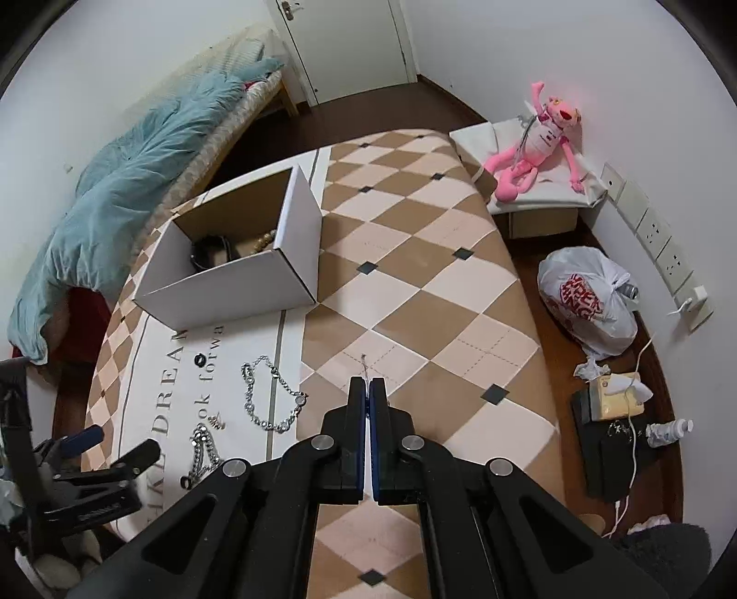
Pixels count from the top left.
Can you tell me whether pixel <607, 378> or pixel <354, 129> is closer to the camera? pixel <607, 378>
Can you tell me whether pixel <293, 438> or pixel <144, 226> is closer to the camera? pixel <293, 438>
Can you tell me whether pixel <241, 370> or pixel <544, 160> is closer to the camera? pixel <241, 370>
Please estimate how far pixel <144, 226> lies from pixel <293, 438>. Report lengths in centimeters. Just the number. 61.1
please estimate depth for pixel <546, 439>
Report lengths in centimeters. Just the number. 14.2
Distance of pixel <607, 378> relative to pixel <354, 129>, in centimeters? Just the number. 165.9
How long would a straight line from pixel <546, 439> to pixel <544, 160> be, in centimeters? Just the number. 78.8
